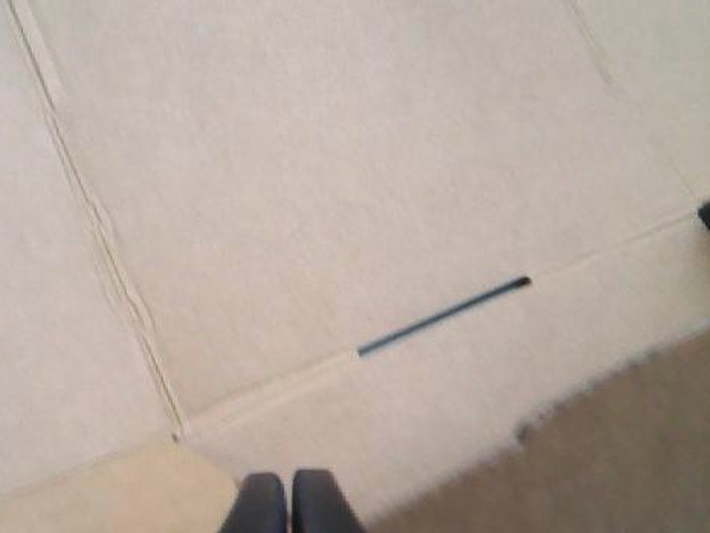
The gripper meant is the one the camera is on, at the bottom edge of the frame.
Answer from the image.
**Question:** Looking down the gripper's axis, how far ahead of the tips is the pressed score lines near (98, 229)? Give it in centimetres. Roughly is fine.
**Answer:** 14

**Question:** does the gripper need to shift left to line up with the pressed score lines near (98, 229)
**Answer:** Yes.

